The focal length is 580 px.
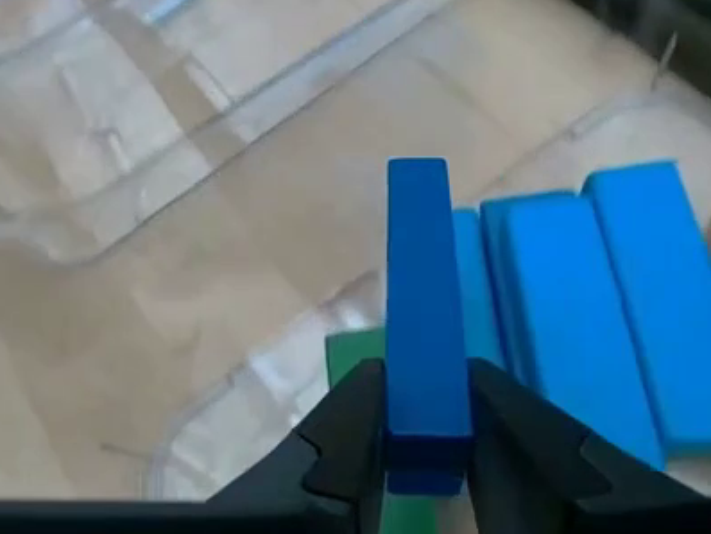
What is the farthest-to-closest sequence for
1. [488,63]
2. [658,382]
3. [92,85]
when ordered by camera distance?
[92,85]
[488,63]
[658,382]

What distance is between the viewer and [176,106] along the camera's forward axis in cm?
24.5

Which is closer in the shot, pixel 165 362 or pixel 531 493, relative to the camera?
pixel 531 493

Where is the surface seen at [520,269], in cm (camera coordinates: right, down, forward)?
(4.4, 0.1, 15.5)

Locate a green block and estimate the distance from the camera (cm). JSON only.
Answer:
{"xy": [350, 346], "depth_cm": 16.5}

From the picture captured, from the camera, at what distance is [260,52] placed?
25.0cm

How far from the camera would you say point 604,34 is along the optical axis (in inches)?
8.83

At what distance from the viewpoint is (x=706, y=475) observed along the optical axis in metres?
0.15

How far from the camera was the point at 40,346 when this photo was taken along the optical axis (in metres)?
0.21

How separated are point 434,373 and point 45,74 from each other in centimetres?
25.1

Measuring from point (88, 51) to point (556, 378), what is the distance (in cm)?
24.8

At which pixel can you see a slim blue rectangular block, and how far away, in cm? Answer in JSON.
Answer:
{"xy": [419, 314], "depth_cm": 10.8}

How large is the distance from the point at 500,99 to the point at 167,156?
13.2 cm

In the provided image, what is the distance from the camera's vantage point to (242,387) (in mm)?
189

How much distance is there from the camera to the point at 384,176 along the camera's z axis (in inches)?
8.43

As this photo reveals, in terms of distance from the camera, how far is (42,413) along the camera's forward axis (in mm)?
198

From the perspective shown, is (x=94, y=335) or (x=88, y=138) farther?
(x=88, y=138)

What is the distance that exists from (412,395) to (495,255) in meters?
0.08

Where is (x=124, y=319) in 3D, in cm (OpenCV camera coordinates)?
(-8.2, 1.9, 20.7)
